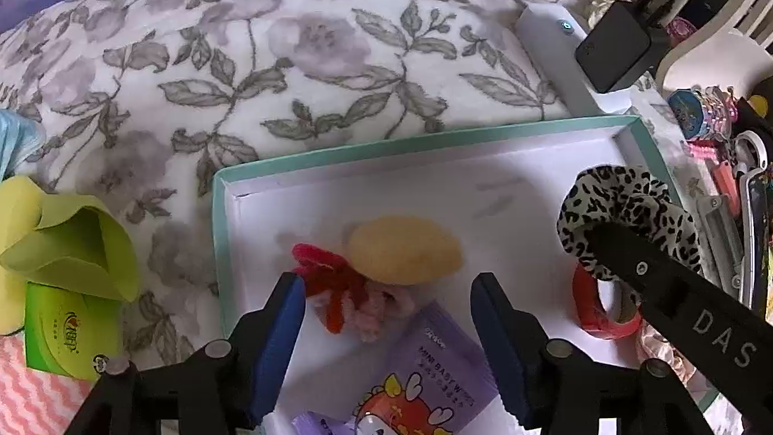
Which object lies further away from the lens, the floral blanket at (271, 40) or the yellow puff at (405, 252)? floral blanket
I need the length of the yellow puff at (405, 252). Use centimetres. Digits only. 5.5
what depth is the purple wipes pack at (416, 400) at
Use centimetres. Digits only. 13.5
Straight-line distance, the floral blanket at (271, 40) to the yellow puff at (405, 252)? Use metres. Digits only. 0.177
